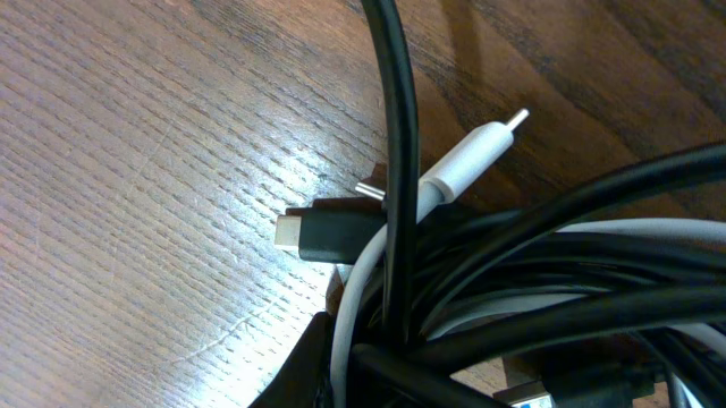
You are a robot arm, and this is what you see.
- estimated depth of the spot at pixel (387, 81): 0.062 metres
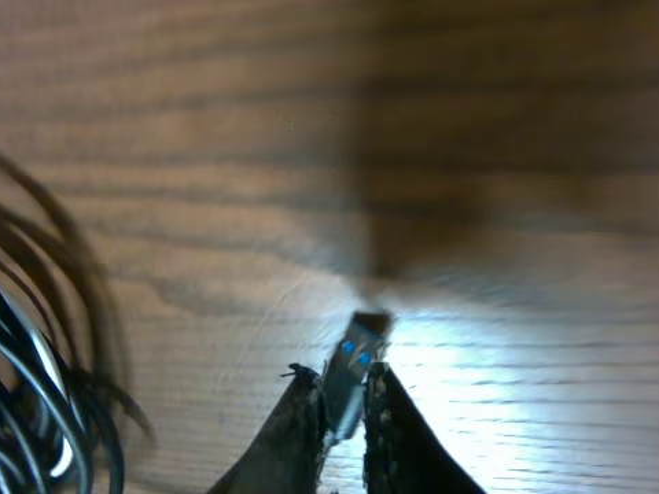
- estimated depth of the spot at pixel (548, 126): 0.102 metres
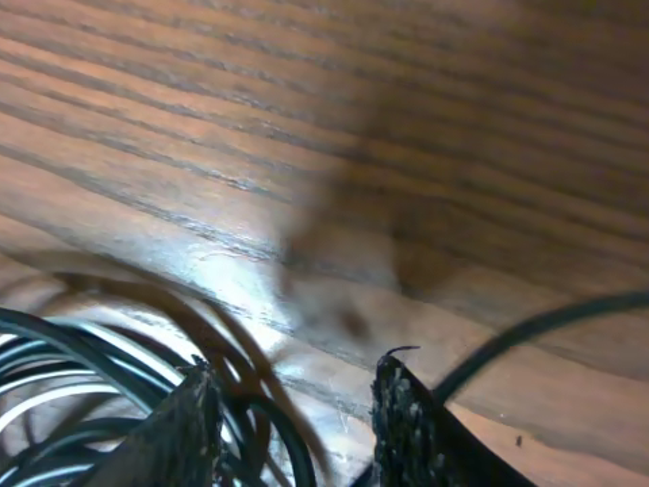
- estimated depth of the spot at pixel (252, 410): 0.131 metres
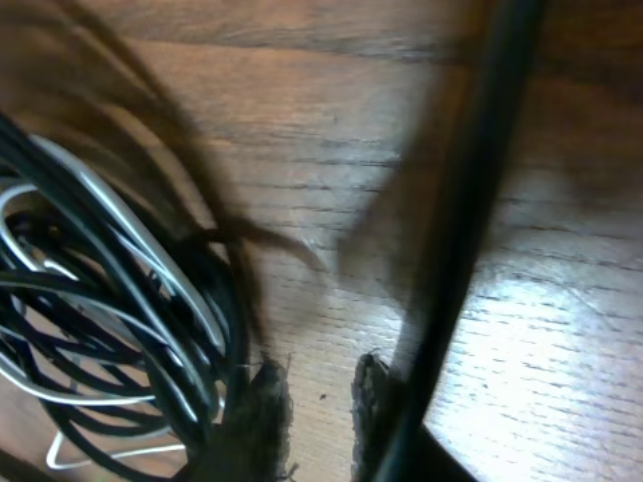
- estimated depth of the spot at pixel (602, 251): 0.076 metres
